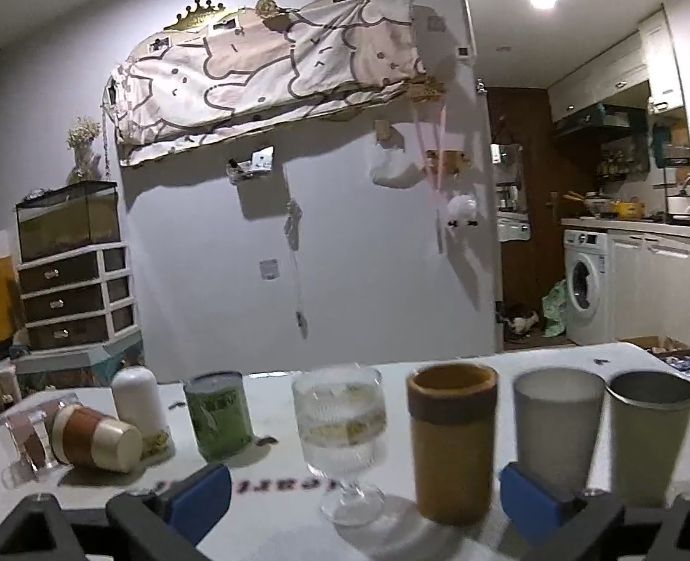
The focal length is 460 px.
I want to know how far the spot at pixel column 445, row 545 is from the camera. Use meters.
about 0.29 meters
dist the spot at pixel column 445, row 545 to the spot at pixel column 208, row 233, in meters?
about 1.17 meters
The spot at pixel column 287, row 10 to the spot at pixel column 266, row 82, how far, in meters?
about 0.25 meters
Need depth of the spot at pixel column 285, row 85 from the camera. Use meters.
about 1.20 meters
